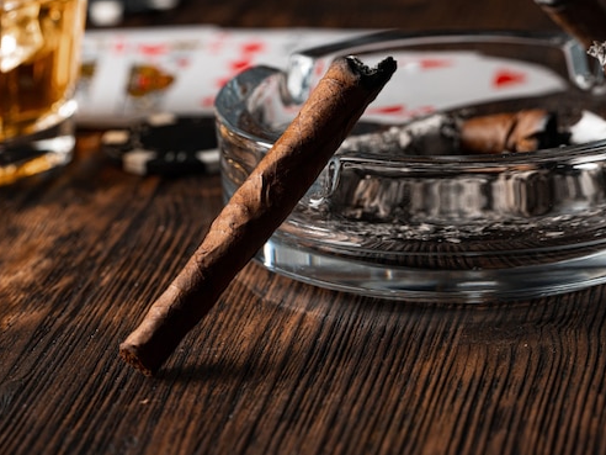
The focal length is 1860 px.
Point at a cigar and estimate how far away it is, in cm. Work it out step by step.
Position in the image: (258, 207)
Endpoints: (134, 365), (386, 59)
Apparent size = √((386 − 134)² + (365 − 59)²) = 396 px
Physical size ≈ 8.1 cm
Distance = focal length × physical size / apparent size = 1860 × 8.1 / 396 = 38.0 cm
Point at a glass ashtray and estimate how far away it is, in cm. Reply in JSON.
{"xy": [471, 197], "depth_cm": 40.3}
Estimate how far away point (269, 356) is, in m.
0.387
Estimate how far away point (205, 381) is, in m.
0.378
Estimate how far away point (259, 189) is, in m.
0.382
